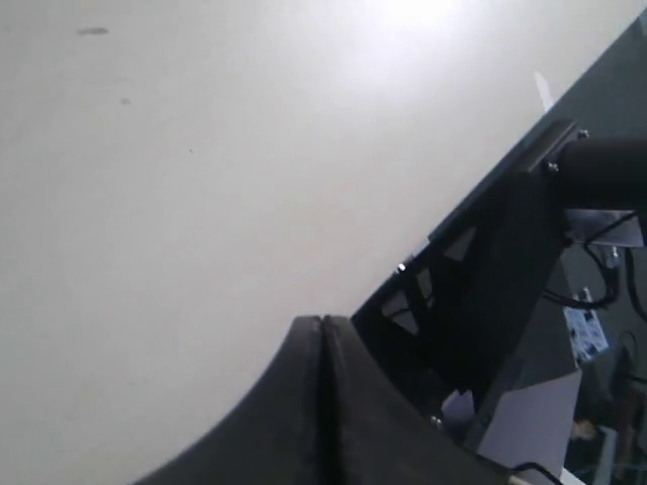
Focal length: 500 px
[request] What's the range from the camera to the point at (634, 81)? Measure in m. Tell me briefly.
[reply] Seen from the camera, the point at (634, 81) lies at a depth of 2.484 meters.
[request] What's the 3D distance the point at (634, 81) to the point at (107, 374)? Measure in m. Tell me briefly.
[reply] From the point at (634, 81) to the point at (107, 374) it is 2.885 meters.
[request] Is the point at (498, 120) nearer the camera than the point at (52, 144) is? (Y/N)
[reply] N.
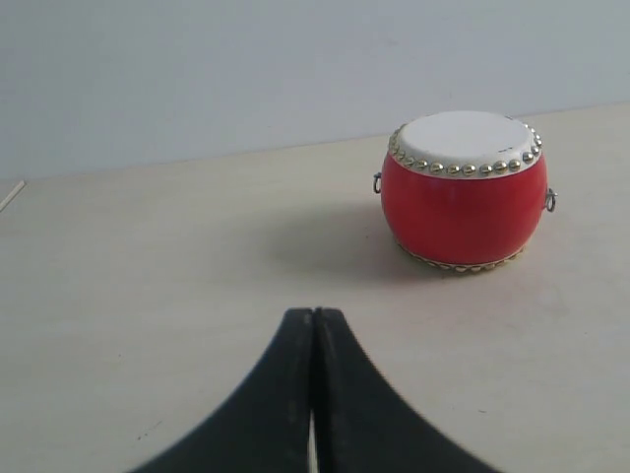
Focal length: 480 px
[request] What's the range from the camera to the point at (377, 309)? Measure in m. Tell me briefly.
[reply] Seen from the camera, the point at (377, 309) lies at a depth of 0.390 meters.
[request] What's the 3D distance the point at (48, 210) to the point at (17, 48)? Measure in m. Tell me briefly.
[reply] From the point at (48, 210) to the point at (17, 48) it is 0.198 meters.
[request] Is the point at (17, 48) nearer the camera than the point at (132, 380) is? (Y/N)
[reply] N.
